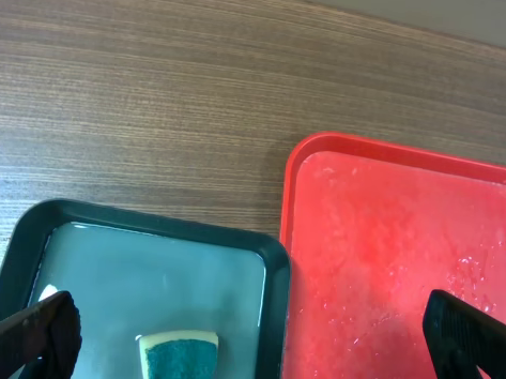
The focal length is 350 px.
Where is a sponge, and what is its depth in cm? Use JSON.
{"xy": [179, 352], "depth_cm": 23.0}
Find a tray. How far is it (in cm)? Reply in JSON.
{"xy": [159, 273], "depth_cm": 26.9}
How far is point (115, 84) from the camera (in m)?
0.311
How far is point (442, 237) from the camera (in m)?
0.329
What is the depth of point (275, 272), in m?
0.274
